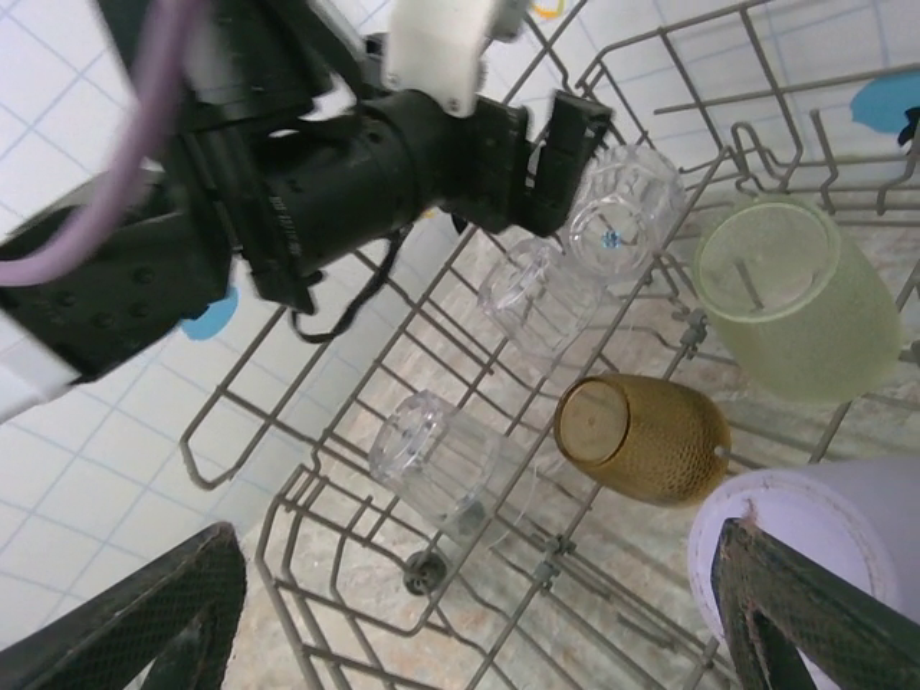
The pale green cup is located seven inches from the end effector's fingertips.
